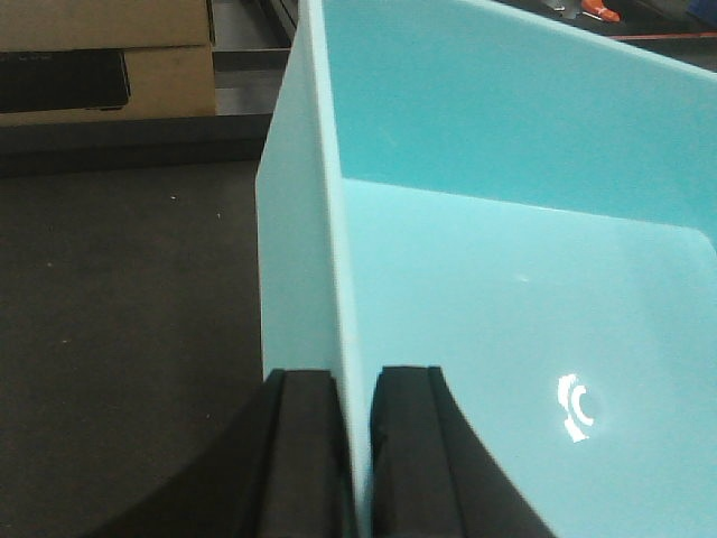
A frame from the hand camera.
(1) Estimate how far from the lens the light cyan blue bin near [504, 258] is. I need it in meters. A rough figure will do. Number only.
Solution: 0.26
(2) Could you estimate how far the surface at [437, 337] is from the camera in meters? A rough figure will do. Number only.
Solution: 0.23
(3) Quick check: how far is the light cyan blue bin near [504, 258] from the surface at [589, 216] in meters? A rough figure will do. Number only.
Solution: 0.07
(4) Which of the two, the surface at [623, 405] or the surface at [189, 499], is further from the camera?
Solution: surface at [623, 405]
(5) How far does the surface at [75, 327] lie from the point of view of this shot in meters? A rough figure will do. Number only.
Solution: 0.58
